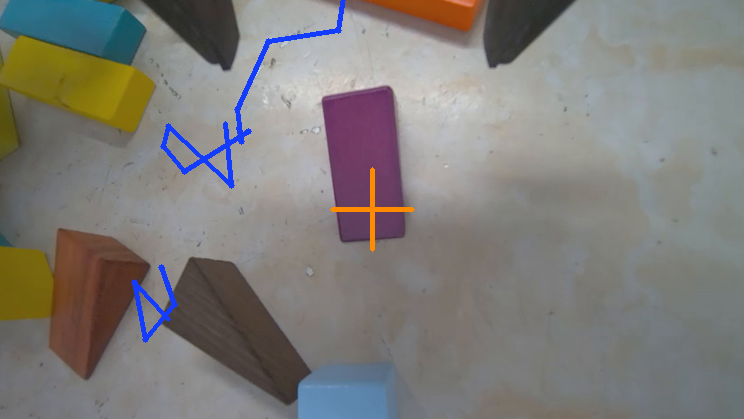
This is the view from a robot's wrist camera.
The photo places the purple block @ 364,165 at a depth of 13.3 centimeters.
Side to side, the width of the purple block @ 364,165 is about 3.0 centimeters.
